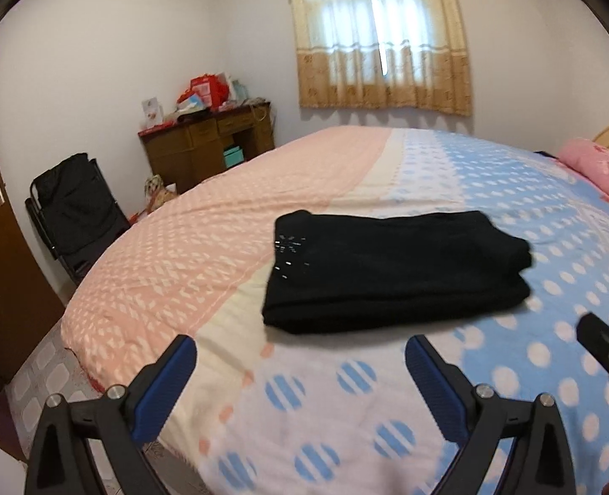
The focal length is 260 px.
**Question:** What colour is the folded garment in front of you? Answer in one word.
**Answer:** Black

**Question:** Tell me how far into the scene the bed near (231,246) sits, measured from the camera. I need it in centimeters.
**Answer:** 31.6 centimeters

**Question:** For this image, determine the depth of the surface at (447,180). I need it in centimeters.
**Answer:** 50.7 centimeters

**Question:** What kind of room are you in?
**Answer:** You are in a bedroom.

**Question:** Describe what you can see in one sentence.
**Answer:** A folded black garment lies on a bed with a pastel, dotted cover, with a wooden desk, a folded black chair and a curtained window behind it, and gripper fingers showing at the bottom of the view.

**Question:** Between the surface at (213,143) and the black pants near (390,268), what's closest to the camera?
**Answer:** the black pants near (390,268)

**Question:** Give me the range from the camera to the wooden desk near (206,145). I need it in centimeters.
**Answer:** 167.3 centimeters

